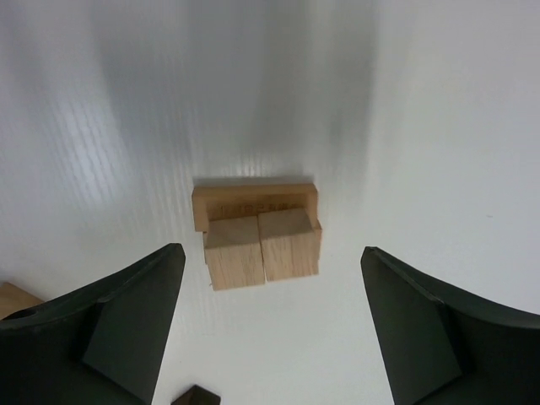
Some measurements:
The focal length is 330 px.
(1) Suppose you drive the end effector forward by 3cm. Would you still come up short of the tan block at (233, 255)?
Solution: Nope
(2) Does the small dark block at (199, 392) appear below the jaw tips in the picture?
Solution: Yep.
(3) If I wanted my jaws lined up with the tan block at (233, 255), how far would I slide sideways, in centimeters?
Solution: Roughly 2.0cm left.
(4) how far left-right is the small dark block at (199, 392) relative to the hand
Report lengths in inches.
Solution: From here, 2.5in left.
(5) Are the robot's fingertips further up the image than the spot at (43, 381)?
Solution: Yep.
